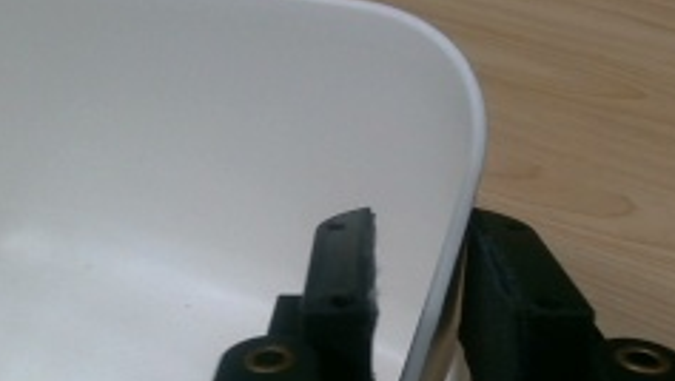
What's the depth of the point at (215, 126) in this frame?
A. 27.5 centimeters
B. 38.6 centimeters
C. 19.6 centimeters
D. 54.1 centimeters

C.

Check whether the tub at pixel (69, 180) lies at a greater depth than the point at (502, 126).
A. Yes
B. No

B.

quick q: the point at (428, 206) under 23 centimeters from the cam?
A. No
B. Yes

B.

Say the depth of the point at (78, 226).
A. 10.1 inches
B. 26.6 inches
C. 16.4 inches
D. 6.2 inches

A.

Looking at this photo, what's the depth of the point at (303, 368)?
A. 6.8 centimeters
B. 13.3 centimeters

A.

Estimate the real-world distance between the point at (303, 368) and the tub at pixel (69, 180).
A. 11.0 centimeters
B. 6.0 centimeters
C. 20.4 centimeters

C.

